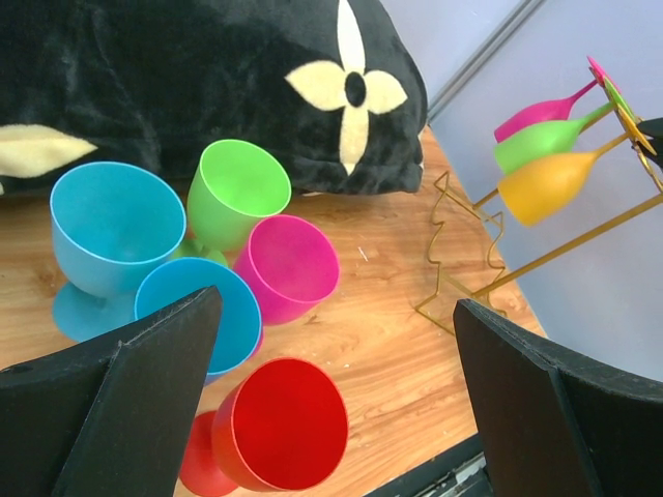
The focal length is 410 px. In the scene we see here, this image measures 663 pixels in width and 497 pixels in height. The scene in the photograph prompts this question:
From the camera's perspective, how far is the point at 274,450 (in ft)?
1.066

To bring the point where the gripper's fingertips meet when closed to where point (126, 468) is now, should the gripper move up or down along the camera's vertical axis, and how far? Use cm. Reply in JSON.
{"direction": "down", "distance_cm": 2.8}

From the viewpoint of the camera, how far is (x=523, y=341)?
100mm

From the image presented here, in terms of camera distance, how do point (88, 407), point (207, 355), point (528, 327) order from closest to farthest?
point (88, 407)
point (207, 355)
point (528, 327)

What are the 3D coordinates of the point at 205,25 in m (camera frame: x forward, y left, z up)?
(0.347, 0.115, 0.197)

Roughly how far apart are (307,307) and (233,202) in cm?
16.0

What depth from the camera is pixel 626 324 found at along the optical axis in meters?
0.755

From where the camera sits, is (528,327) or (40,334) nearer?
(40,334)

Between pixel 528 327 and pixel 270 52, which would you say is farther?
pixel 528 327

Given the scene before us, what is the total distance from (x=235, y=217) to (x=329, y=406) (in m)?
0.165

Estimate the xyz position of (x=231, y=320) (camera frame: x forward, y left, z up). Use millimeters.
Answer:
(309, 81, -52)

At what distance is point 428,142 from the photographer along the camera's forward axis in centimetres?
94.7

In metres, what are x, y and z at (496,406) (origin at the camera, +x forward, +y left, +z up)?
(0.108, -0.043, -0.042)

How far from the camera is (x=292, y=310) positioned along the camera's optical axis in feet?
1.063

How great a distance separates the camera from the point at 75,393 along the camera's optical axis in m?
0.068

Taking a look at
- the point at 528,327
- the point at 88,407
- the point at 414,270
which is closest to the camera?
the point at 88,407

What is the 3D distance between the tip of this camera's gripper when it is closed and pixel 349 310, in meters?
0.411

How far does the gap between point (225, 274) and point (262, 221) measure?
6.2 centimetres

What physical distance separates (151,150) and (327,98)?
186 millimetres

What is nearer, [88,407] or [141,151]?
[88,407]

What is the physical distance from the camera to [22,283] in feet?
1.198

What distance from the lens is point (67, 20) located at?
292 mm

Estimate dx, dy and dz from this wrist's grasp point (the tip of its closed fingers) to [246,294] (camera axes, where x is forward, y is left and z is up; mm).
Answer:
(148, 67, -13)

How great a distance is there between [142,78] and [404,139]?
0.298 meters

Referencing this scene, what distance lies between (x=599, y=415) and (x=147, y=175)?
30.8cm

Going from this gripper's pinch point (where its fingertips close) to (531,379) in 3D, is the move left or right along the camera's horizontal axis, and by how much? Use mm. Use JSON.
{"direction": "right", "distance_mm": 44}

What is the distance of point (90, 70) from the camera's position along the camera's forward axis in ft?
1.013
